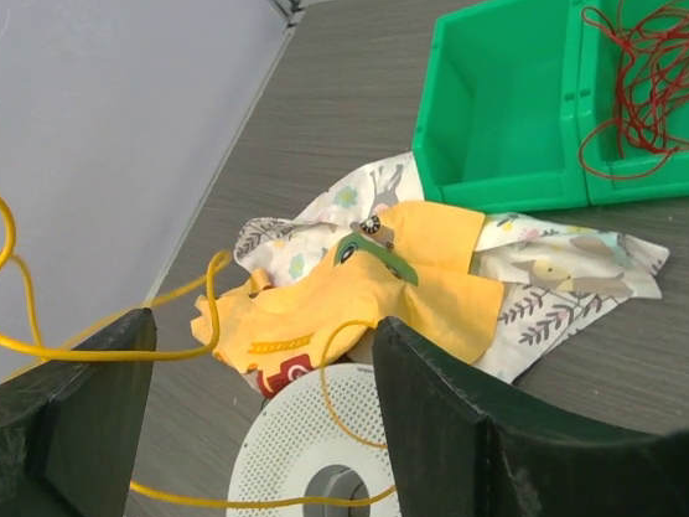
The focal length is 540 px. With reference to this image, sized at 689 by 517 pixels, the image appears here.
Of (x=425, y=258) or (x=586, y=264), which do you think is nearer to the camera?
(x=586, y=264)

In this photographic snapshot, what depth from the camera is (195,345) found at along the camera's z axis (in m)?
0.610

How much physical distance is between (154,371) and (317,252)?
26.2cm

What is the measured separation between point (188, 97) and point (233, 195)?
0.621 ft

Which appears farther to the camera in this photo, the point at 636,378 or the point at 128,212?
the point at 128,212

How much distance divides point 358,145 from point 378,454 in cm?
35.0

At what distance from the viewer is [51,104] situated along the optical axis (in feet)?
2.046

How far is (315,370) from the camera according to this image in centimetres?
44.0

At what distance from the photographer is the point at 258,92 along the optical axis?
0.776 metres

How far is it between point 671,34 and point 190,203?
1.979 feet

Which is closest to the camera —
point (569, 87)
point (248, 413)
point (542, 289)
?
point (569, 87)

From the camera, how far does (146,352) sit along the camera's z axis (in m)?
0.131

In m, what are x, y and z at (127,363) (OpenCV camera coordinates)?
(-0.051, 0.025, 0.119)

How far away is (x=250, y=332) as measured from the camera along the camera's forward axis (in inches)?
20.81

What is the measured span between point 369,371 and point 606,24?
0.307 m

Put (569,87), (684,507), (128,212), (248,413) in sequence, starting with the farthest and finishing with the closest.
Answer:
1. (128,212)
2. (248,413)
3. (569,87)
4. (684,507)

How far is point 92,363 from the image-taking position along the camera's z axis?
99 millimetres

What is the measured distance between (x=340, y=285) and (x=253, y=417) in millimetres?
182

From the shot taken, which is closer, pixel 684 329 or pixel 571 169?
pixel 684 329

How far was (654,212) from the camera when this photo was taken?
0.410 m

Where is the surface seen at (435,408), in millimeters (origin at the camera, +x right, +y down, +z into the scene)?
(16, 27, 97)

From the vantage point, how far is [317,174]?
2.033 feet

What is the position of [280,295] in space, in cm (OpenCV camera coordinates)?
(-6.6, 3.8, 54.0)
